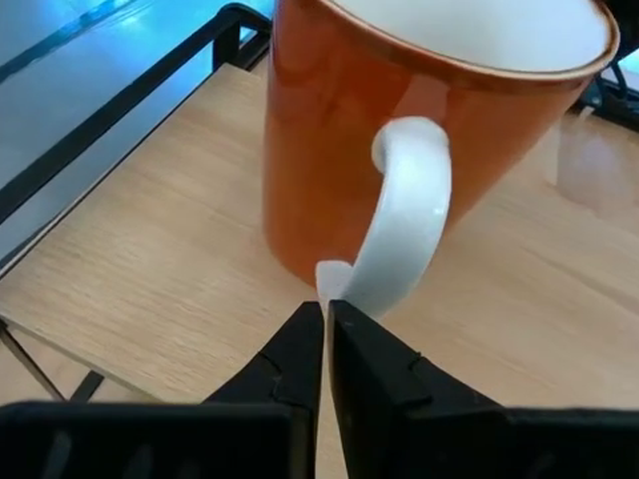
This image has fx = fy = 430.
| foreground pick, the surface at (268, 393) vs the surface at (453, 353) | the surface at (268, 393) |
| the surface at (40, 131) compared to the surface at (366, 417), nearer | the surface at (366, 417) |
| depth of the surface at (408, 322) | 7.7 in |
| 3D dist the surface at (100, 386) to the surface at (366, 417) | 10.5 in |
